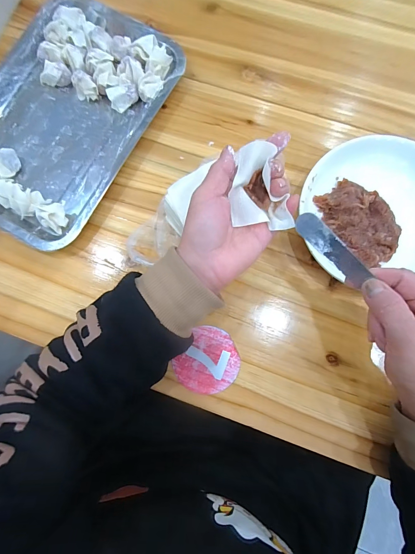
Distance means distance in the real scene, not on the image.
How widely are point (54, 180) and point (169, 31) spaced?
0.25m

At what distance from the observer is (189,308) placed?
254mm

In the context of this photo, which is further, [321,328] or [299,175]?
[299,175]

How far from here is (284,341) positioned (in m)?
0.32

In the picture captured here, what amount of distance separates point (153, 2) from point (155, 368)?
1.579 feet

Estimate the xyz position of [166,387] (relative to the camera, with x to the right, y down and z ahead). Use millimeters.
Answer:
(-45, 123, 311)

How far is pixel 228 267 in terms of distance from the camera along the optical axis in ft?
0.84

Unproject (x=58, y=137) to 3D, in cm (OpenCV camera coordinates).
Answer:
(-19.1, -17.5, 38.4)

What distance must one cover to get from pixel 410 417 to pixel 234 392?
6.38 inches

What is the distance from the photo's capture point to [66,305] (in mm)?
338

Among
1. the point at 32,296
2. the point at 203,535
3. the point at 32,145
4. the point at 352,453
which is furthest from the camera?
the point at 32,145

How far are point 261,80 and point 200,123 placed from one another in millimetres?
95

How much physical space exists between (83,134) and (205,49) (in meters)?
0.19

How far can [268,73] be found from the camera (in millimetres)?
396

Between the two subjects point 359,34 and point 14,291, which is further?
point 359,34

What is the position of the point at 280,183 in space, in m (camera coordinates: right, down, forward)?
(0.062, -0.078, 0.259)

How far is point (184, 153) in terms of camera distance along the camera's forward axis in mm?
376

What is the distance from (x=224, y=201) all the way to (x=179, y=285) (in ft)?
0.27

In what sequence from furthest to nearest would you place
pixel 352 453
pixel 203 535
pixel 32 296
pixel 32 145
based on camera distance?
pixel 32 145, pixel 32 296, pixel 352 453, pixel 203 535

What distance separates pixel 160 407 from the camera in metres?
0.39

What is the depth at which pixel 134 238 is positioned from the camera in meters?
0.33

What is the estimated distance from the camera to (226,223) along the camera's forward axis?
26.0 cm

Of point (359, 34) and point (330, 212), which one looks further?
point (359, 34)
